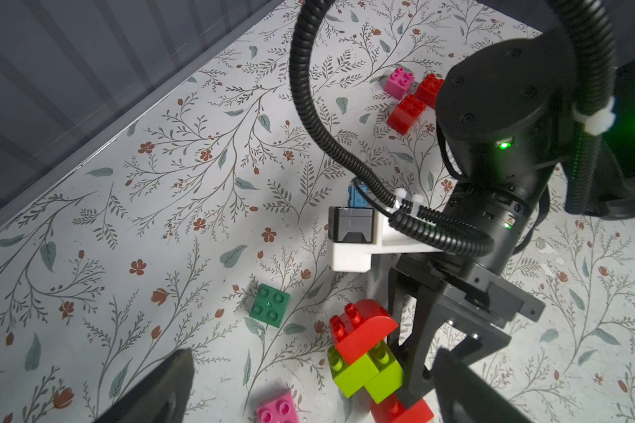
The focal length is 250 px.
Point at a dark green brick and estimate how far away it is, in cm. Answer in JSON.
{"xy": [270, 305], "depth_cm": 24.3}
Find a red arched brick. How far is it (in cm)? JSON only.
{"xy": [365, 332], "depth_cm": 18.7}
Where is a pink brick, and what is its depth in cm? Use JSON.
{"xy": [279, 419], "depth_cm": 21.2}
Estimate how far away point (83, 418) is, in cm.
21.7
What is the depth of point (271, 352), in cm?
24.7
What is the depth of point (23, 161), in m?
0.28
